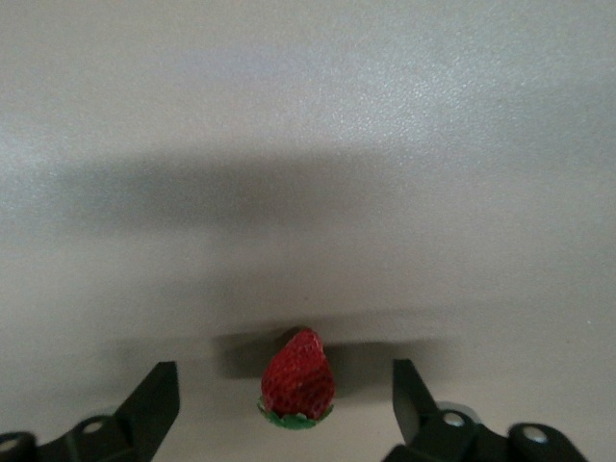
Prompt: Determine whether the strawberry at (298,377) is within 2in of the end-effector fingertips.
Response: yep

